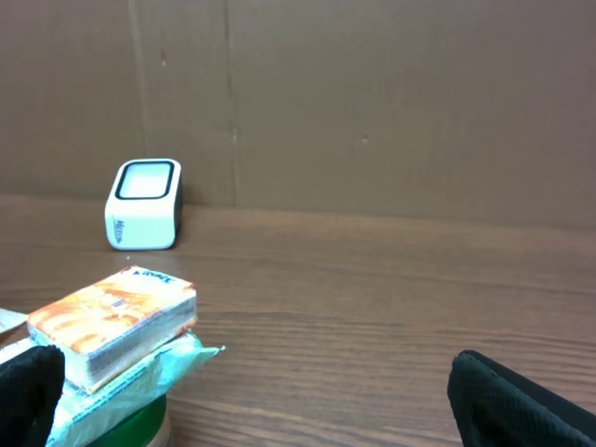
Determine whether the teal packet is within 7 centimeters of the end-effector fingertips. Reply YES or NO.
NO.

